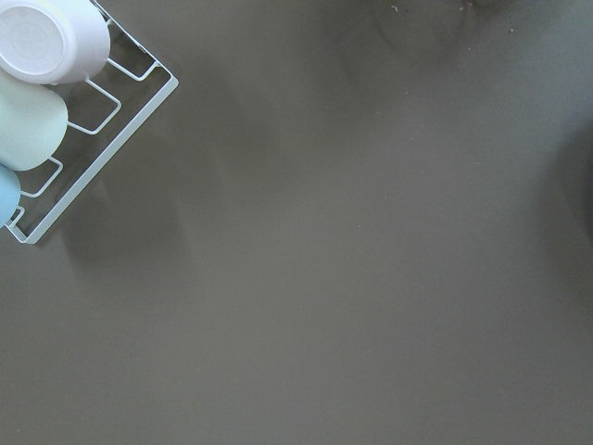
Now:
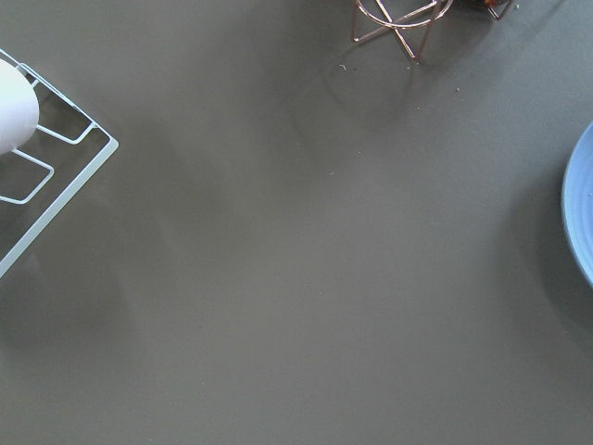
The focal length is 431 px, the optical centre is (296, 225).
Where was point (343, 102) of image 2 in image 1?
[393, 43]
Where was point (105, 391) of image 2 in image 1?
[159, 304]
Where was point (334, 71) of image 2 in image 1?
[385, 13]
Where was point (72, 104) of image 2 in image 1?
[138, 44]
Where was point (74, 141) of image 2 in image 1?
[139, 78]
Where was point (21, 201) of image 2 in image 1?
[92, 132]
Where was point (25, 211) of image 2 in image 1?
[95, 142]
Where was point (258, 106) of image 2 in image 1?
[310, 46]
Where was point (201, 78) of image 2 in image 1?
[256, 20]
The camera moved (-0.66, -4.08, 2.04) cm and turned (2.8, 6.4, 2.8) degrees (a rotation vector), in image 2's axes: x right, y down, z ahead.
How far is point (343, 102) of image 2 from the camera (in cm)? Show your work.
Same point in image 1: (393, 43)
Lens distortion: small
With the camera's turn undone = (393, 43) rotated by (-2.8, -6.4, -2.8) degrees = (334, 67)
Parallax in y = 67 − 102 = -35 px
Pixels from centre = 67 − 225 = -158 px
Depth = (focal length × move down − pixels from centre × move ahead) / parallax = (431 × (-4.08) − (-158) × 2.04) / (-35) = (-1758.48 − (-322.32)) / (-35) = -1436.16 / (-35) = 41.0 cm
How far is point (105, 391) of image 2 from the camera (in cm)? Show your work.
Same point in image 1: (159, 304)
Lens distortion: small
With the camera's turn undone = (159, 304) rotated by (-2.8, -6.4, -2.8) degrees = (107, 338)
Parallax in y = 338 − 391 = -53 px
Pixels from centre = 338 − 225 = 113 px
Depth = (focal length × move down − pixels from centre × move ahead) / parallax = (431 × (-4.08) − 113 × 2.04) / (-53) = (-1758.48 − 230.52) / (-53) = -1989 / (-53) = 37.5 cm
